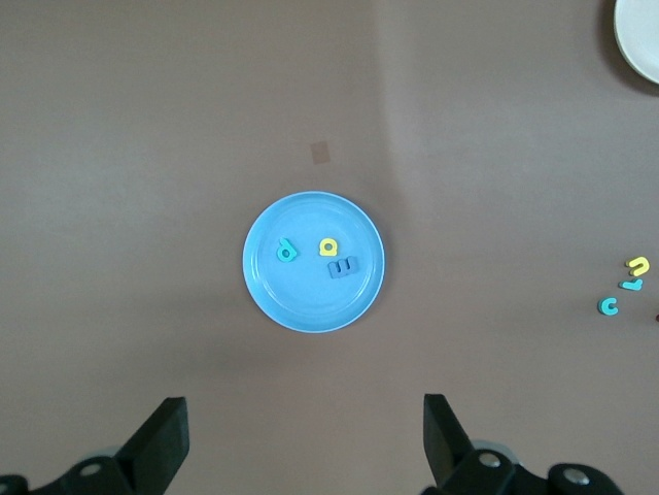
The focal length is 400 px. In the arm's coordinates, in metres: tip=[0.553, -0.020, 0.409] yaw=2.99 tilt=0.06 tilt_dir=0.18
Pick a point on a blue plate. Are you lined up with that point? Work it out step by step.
Blue plate: pixel (314, 288)
Going straight down, the gripper lands at: (341, 264)
Error right in the picture ≈ -0.040 m
Error up in the picture ≈ -0.034 m
Picture right, in the arm's axes = (cos(yaw), sin(yaw)) = (cos(2.99), sin(2.99)) = (-0.989, 0.151)
Picture up, in the arm's axes = (-sin(yaw), cos(yaw)) = (-0.151, -0.989)
Move = error right × picture right + error up × picture up = -0.040 × (-0.989, 0.151) + (-0.034) × (-0.151, -0.989) = (0.045, 0.028) m
Target = tip + move = (0.553, -0.020) + (0.045, 0.028) = (0.598, 0.008) m
Length of the move = √(0.045² + 0.028²) = 0.053 m
Lined up (within 0.02 m)? 0.053 ≥ 0.02, so no
